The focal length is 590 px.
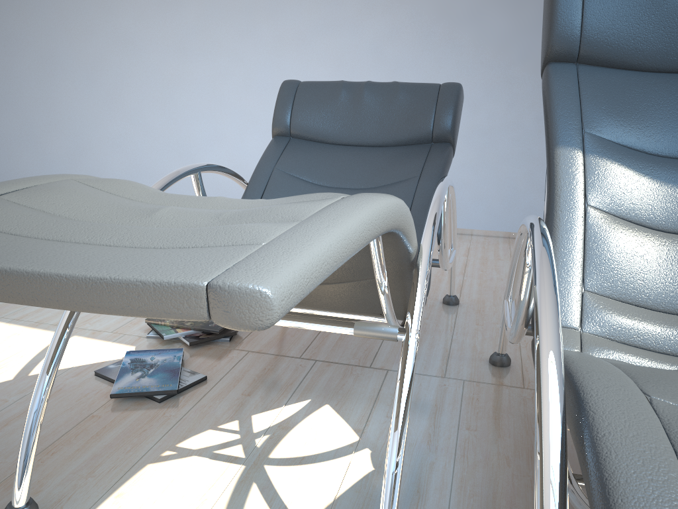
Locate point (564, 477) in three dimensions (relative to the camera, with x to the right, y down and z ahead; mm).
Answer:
(230, 228, 600)

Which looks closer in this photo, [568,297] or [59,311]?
[568,297]

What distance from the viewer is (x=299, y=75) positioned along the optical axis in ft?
13.6

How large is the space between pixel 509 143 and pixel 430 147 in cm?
180

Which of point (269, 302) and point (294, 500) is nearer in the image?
point (269, 302)

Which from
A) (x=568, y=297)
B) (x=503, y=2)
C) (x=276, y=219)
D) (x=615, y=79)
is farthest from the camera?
(x=503, y=2)

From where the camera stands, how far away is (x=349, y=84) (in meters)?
2.34

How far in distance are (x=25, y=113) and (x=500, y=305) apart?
4.14 metres

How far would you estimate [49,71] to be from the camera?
463cm

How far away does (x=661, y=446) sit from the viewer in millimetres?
577

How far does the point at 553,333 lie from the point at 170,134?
13.8ft

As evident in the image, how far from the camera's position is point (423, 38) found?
3.87 metres

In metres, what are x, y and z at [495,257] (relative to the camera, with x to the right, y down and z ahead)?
(0.93, 0.02, 3.49)

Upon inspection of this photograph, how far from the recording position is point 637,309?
1.24 metres

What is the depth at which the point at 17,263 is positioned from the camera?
645mm

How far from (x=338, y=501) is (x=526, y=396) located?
0.77 metres

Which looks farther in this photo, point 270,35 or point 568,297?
point 270,35

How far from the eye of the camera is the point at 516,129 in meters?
3.86

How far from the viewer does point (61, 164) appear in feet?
15.8

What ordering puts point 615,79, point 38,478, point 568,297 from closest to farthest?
point 568,297, point 38,478, point 615,79

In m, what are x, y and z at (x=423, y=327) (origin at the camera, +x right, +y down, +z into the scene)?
(0.34, 0.29, 2.36)

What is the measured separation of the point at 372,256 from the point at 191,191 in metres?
3.75

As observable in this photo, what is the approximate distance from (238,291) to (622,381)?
1.56ft
